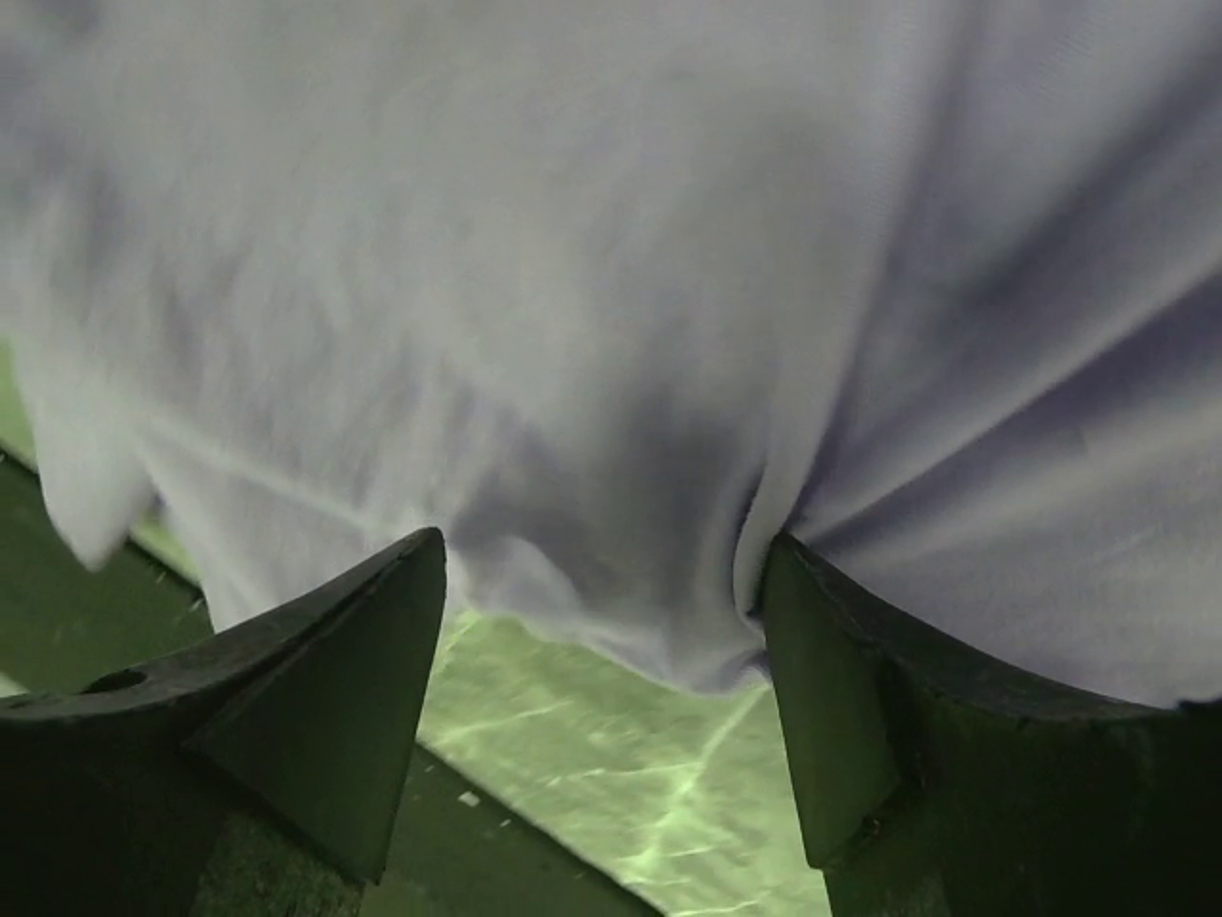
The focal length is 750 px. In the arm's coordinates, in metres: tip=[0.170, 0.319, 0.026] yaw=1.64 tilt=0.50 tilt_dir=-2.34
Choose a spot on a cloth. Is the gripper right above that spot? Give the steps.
Cloth: pixel (621, 291)
Where the gripper would land: (613, 527)
Error right in the picture ≈ 0.001 m
Error up in the picture ≈ 0.050 m
Picture right, in the arm's axes = (cos(yaw), sin(yaw)) = (cos(1.64), sin(1.64)) = (-0.069, 0.998)
Picture up, in the arm's axes = (-sin(yaw), cos(yaw)) = (-0.998, -0.069)
Move = error right × picture right + error up × picture up = 0.001 × (-0.069, 0.998) + 0.050 × (-0.998, -0.069) = (-0.050, -0.002) m
Goal = tip + move = (0.170, 0.319) + (-0.050, -0.002) = (0.120, 0.317) m
Length of the move = √((-0.050)² + (-0.002)²) = 0.050 m
Lined up (within 0.02 m)? 0.050 ≥ 0.02, so no
